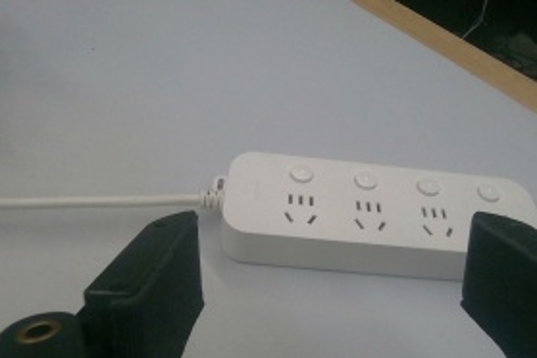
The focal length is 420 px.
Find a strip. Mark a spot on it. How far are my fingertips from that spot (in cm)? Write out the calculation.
Where the fingertips would meet: at (319, 235), depth ≈ 11.2 cm
Strip: at (380, 216), depth ≈ 25.2 cm
Forward = object depth − fingertip depth = 25.2 − 11.2 = 14.0 cm
Right of the fingertips ≈ 4.8 cm
Down from the fingertips ≈ -0.3 cm
Distance = √(forward² + right² + down²) = √(14.0² + 4.8² + (-0.3)²) = 14.8 cm
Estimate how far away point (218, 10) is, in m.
0.460
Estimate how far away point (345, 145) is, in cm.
33.9
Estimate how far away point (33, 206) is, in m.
0.241
